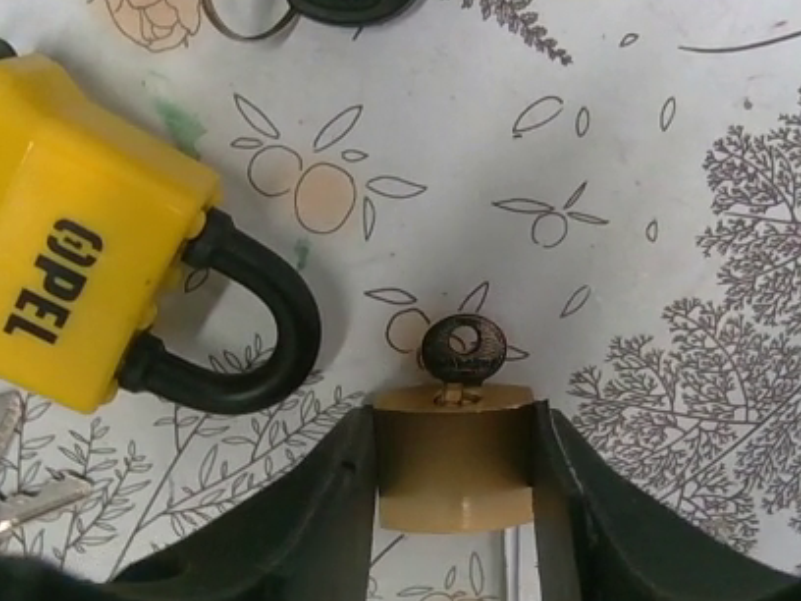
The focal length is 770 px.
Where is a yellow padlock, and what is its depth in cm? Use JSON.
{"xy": [28, 218], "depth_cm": 11.0}
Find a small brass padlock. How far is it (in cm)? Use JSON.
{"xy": [456, 435], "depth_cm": 13.8}
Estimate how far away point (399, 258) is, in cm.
14.3
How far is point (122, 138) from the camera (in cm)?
11.6
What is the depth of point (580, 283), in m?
0.147
